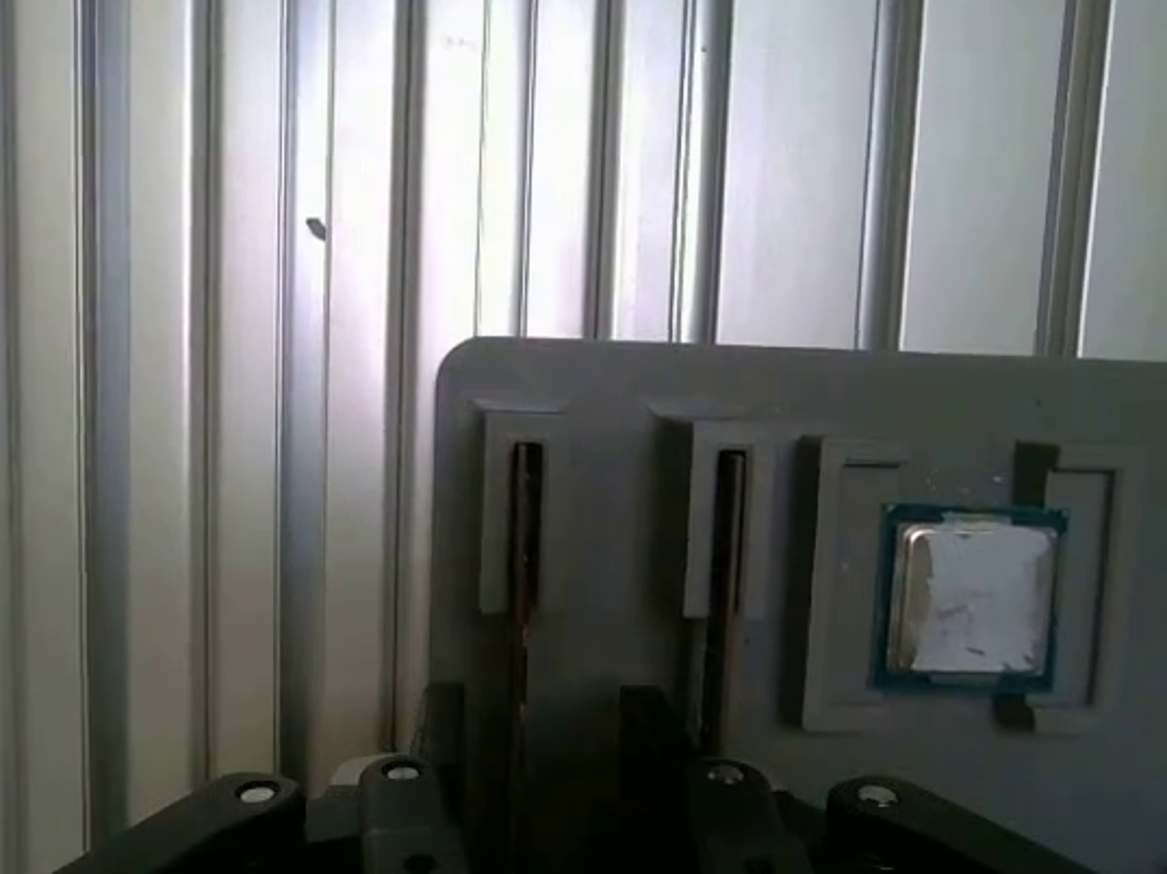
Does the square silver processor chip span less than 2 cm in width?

no

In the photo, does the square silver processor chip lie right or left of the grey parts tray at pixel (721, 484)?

right

